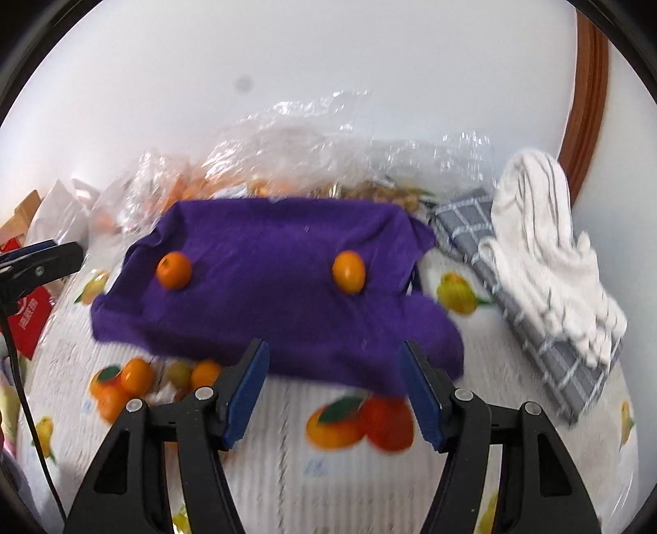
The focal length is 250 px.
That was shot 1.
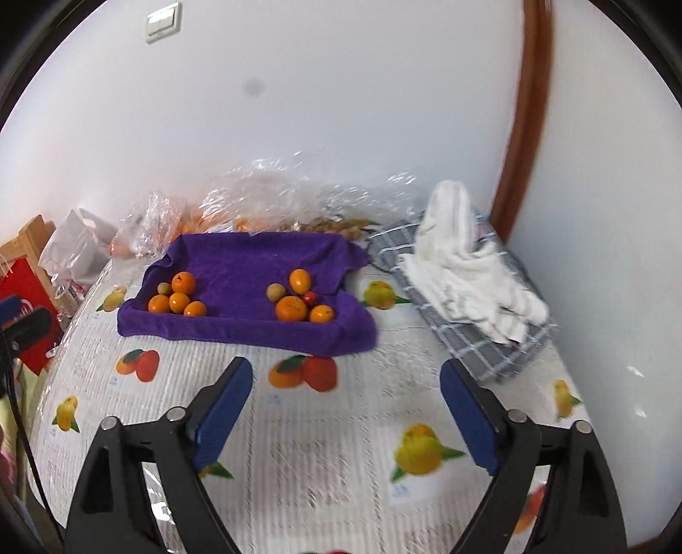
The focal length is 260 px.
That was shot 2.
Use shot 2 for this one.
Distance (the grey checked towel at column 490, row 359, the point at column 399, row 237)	0.26 m.
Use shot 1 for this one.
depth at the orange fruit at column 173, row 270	0.23 m.
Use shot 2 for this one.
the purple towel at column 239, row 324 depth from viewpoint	0.30 m.
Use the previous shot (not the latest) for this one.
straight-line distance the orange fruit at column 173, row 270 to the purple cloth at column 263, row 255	0.11 m.
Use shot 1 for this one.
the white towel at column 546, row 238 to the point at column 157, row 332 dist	0.39 m.
